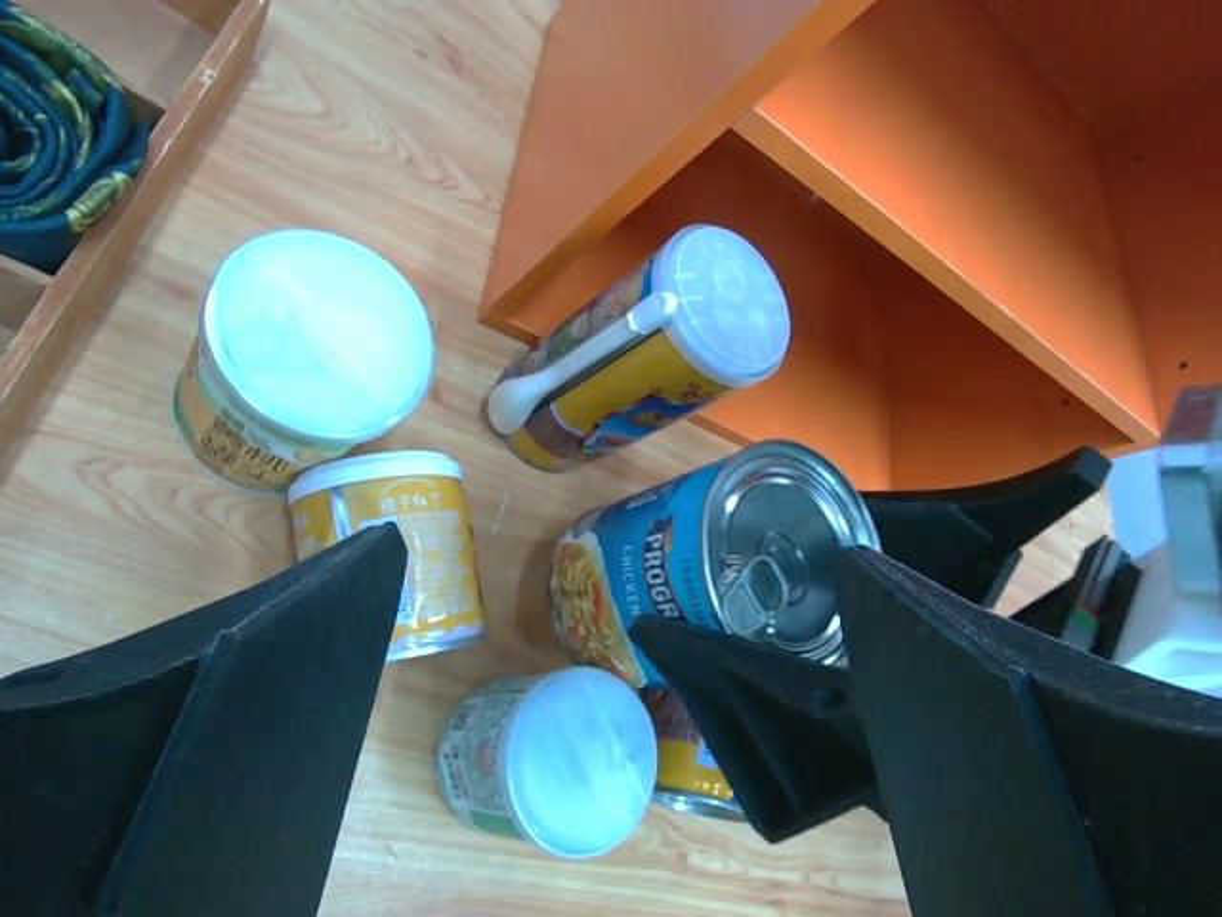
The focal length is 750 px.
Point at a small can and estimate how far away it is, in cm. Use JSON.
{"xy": [728, 549], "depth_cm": 24.2}
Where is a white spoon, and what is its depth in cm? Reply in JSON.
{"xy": [516, 400], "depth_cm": 34.2}
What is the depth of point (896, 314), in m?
0.60
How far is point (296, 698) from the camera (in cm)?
10.5
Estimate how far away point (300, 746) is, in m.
0.11
